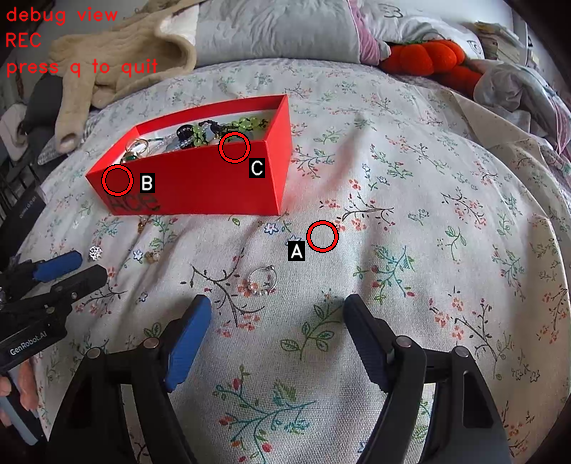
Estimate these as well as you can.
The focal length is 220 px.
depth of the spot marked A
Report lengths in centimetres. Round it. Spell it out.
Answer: fourteen centimetres
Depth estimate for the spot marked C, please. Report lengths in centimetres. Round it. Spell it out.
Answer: eleven centimetres
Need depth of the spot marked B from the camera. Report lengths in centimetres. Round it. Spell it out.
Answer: fourteen centimetres
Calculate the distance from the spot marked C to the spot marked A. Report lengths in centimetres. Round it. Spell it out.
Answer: eight centimetres
